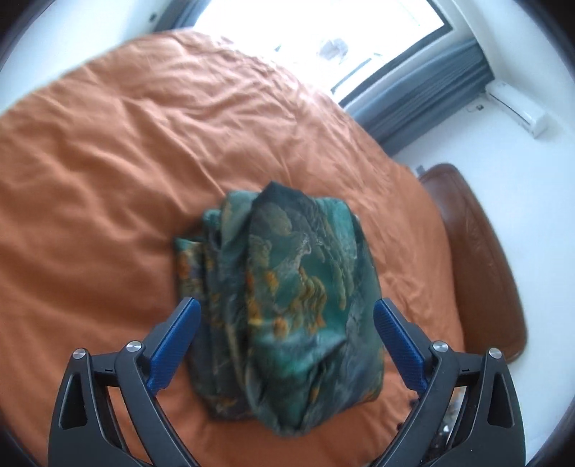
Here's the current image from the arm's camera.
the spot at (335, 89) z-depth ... 80.3 inches.
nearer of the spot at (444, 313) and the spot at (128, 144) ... The spot at (128, 144).
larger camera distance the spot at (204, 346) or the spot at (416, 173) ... The spot at (416, 173).
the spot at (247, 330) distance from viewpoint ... 6.1 inches.
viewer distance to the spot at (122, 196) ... 6.3 inches.
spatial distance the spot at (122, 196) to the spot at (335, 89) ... 102.6 inches.
